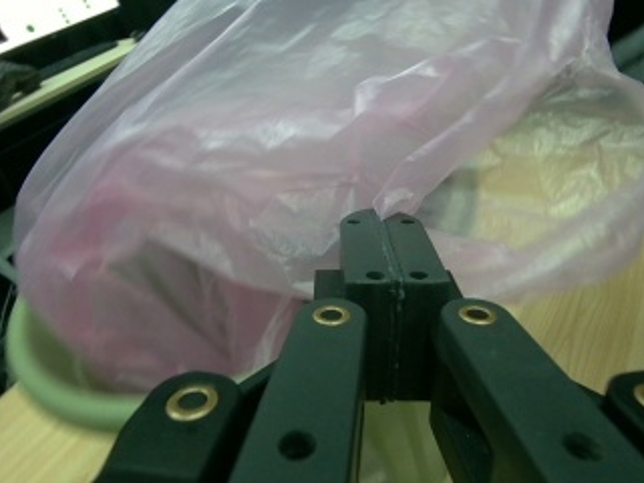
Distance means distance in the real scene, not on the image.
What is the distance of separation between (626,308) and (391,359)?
315 millimetres

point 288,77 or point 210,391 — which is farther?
point 288,77

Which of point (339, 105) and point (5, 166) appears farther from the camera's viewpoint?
point (5, 166)

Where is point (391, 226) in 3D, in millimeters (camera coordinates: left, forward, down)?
(-19, 120, -4)

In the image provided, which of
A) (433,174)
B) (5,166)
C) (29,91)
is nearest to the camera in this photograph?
(433,174)

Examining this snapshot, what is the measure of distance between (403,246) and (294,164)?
5.7cm

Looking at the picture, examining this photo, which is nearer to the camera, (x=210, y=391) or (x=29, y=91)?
(x=210, y=391)

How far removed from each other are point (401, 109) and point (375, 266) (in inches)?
2.94

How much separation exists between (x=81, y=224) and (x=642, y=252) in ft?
1.322

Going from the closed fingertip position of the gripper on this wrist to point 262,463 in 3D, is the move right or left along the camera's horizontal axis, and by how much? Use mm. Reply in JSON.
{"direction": "left", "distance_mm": 22}

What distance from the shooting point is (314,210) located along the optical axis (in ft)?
0.452

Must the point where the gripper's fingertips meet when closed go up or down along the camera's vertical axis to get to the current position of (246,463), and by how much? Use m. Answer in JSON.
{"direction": "down", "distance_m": 0.018}

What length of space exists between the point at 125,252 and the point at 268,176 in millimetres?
66

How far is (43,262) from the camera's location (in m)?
0.174

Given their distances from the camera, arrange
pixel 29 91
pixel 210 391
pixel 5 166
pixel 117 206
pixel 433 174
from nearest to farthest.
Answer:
pixel 210 391 < pixel 433 174 < pixel 117 206 < pixel 29 91 < pixel 5 166

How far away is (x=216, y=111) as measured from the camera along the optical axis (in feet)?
0.537

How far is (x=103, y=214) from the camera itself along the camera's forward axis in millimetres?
166

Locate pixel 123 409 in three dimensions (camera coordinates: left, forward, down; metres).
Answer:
(0.058, 0.130, 0.049)

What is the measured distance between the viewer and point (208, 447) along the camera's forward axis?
0.173 feet

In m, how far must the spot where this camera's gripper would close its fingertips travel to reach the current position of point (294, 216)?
0.038

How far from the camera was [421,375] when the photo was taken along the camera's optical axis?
0.088 meters

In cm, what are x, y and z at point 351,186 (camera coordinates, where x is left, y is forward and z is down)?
(-0.9, 13.9, -1.8)

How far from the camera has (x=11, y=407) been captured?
1.466 feet

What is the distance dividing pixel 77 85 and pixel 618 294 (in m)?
1.644

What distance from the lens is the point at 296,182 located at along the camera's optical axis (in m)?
0.141

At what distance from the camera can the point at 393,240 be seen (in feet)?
0.352

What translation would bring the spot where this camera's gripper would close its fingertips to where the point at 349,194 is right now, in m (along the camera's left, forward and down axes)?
(0.007, 0.026, -0.021)
